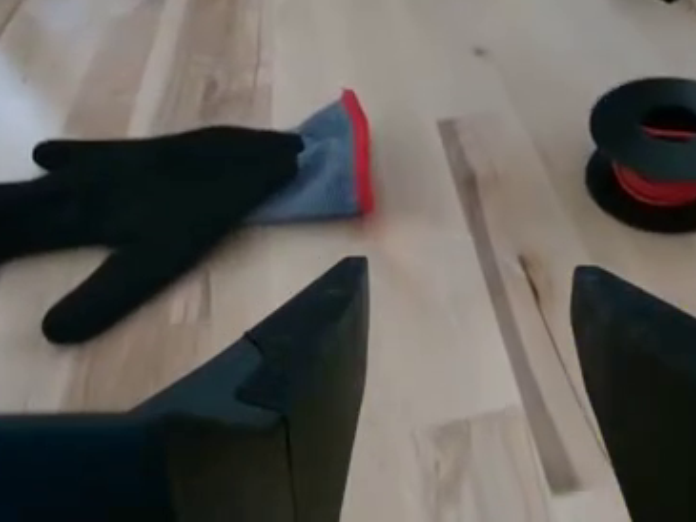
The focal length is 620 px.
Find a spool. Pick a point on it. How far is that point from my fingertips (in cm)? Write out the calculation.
Where the fingertips would meet: at (476, 287), depth: about 10.9 cm
Spool: at (674, 128), depth: about 26.6 cm
Ahead = object depth - fingertip depth = 26.6 - 10.9 = 15.7 cm
Right of the fingertips: about 10.1 cm
Down from the fingertips: about -4.2 cm
Distance = sqrt(ahead^2 + right^2 + down^2) = sqrt(15.7^2 + 10.1^2 + (-4.2)^2) = 19.1 cm
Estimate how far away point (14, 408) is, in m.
0.238
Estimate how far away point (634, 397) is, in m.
0.082
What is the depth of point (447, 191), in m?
0.294
